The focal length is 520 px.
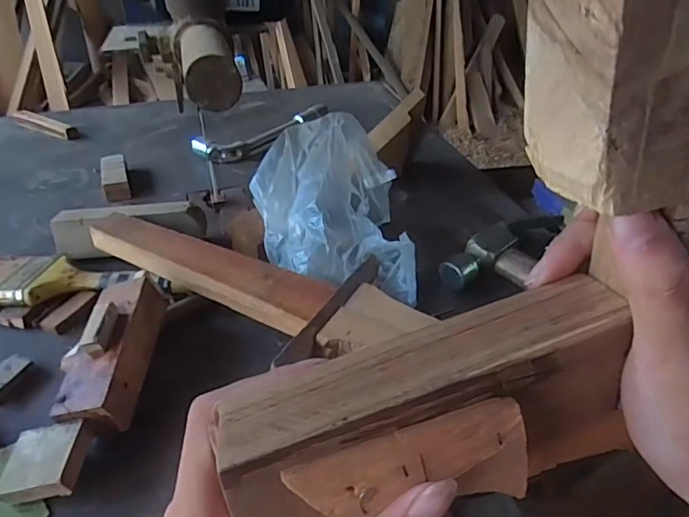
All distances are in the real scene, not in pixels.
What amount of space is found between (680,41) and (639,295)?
0.083 metres

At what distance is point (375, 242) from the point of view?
399 mm

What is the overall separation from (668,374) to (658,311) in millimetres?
26

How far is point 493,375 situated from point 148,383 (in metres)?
0.235

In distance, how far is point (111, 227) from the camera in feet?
1.371

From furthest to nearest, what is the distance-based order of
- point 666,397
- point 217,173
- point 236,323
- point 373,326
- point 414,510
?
point 217,173 > point 236,323 > point 373,326 > point 666,397 > point 414,510

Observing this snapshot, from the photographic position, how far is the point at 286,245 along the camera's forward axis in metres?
0.423

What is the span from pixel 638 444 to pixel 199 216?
0.384 meters

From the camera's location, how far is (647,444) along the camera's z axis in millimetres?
206

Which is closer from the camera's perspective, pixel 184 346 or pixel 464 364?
pixel 464 364

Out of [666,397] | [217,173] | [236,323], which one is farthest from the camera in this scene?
[217,173]

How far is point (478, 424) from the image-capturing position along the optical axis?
0.614ft

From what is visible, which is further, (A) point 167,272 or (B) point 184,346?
(A) point 167,272

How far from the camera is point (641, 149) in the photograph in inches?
5.88

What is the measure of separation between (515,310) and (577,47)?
0.105 metres

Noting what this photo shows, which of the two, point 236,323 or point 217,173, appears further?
point 217,173

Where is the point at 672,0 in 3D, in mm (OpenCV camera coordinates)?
(83, -65, 131)

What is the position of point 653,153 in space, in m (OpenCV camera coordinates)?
(0.090, -0.031, 0.152)

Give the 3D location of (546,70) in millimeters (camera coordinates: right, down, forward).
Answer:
(62, -58, 160)

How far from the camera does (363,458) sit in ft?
0.578

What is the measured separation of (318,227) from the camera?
1.342 feet

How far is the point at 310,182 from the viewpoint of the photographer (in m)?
0.429

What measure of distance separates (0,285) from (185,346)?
165mm
